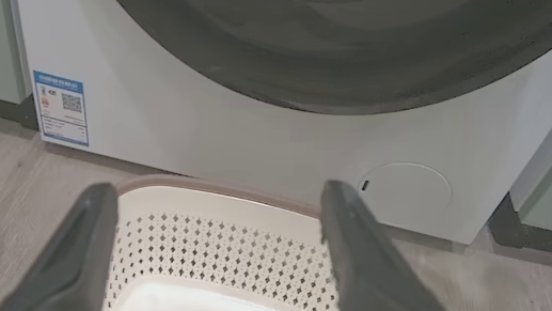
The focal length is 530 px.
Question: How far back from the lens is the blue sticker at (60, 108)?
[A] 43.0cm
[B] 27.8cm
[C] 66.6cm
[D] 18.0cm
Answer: [C] 66.6cm

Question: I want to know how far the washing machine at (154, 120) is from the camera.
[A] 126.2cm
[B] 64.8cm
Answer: [B] 64.8cm

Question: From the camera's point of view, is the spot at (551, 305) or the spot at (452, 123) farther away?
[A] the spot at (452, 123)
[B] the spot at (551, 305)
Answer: [B] the spot at (551, 305)

